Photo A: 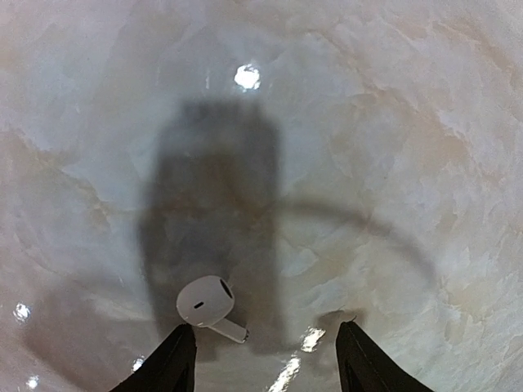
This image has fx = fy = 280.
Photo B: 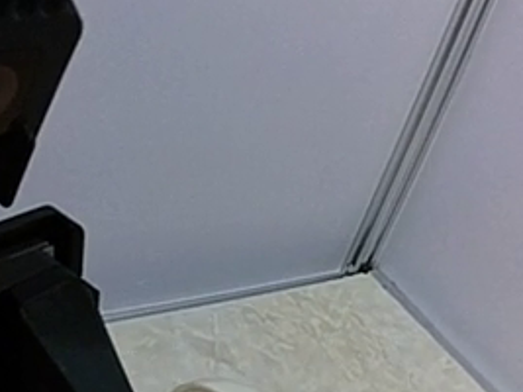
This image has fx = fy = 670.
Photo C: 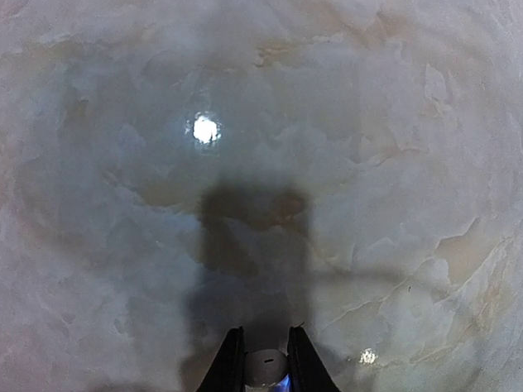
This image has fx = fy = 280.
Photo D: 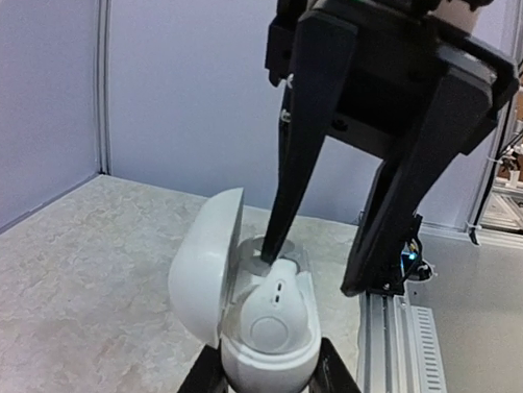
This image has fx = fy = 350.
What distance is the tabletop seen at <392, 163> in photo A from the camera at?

8.8 cm

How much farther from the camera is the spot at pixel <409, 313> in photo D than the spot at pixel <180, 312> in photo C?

43.8 cm

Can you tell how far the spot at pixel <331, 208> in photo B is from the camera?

87.2 cm

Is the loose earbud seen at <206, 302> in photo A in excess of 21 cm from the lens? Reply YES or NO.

NO

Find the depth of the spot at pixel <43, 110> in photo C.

8.3 cm

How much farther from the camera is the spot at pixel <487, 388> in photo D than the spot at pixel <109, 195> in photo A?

30.1 cm

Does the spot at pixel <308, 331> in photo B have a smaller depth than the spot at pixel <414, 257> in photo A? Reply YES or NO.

NO

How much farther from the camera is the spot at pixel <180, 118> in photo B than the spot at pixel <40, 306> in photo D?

19.6 cm

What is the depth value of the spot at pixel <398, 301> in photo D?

56.3 cm

